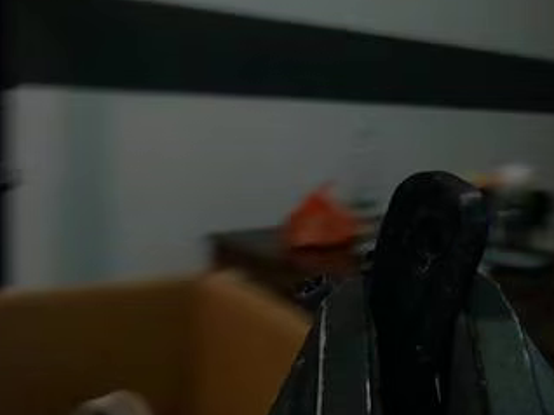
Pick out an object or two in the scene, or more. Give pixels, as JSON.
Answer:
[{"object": "brown cardboard wall", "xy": [0, 374]}]

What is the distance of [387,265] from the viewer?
92mm

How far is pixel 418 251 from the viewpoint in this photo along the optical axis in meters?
0.09

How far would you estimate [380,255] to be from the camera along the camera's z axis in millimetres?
94

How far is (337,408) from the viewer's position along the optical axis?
7.5 centimetres

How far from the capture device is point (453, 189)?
8.4cm
